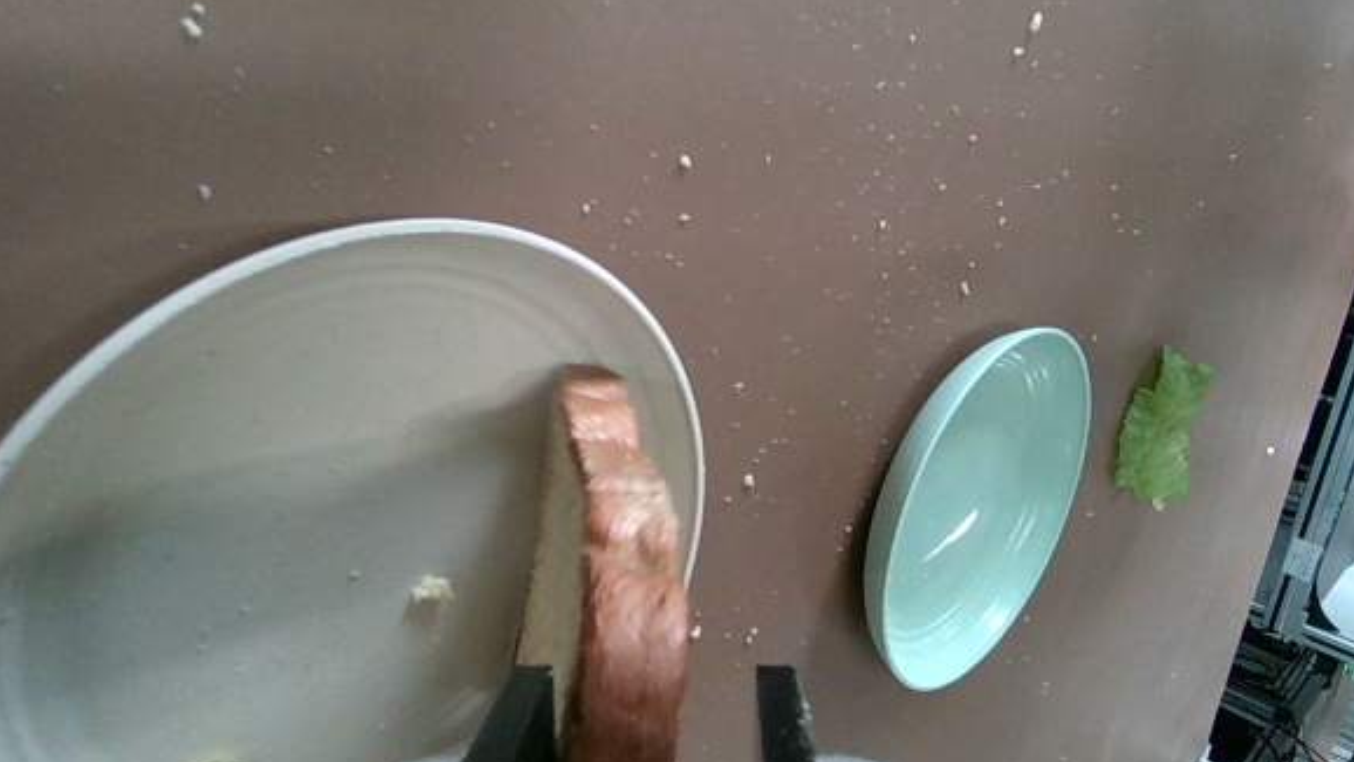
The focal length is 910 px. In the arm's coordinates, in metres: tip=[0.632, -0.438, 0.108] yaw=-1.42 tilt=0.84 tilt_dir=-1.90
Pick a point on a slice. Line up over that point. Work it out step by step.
Slice: pixel (605, 603)
Where the gripper would land: (390, 501)
Error right in the image ≈ -0.003 m
Error up in the image ≈ 0.023 m (as if seen from straight overhead; perspective puts the point's pixel below the landing spot)
Image right, in the arm's axes = (cos(yaw), sin(yaw)) = (cos(-1.42), sin(-1.42)) = (0.150, -0.989)
Image up, in the arm's axes = (-sin(yaw), cos(yaw)) = (0.989, 0.150)
Move = error right × image right + error up × image up = -0.003 × (0.150, -0.989) + 0.023 × (0.989, 0.150) = (0.022, 0.006) m
Goal = tip + move = (0.632, -0.438) + (0.022, 0.006) = (0.654, -0.432) m
Length of the move = √(0.022² + 0.006²) = 0.023 m
Already lined up (within 0.02 m)? 0.023 ≥ 0.02, so no
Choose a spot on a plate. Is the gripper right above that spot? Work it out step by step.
Plate: pixel (980, 481)
Where the gripper would land: (390, 501)
Error right in the image ≈ 0.330 m
Error up in the image ≈ -0.145 m (as if seen from straight overhead; perspective puts the point's pixel above the landing spot)
Image right, in the arm's axes = (cos(yaw), sin(yaw)) = (cos(-1.42), sin(-1.42)) = (0.150, -0.989)
Image up, in the arm's axes = (-sin(yaw), cos(yaw)) = (0.989, 0.150)
Move = error right × image right + error up × image up = 0.330 × (0.150, -0.989) + (-0.145) × (0.989, 0.150) = (-0.094, -0.348) m
Goal = tip + move = (0.632, -0.438) + (-0.094, -0.348) = (0.538, -0.786) m
Length of the move = √((-0.094)² + (-0.348)²) = 0.360 m
Lined up (within 0.02 m)? 0.360 ≥ 0.02, so no
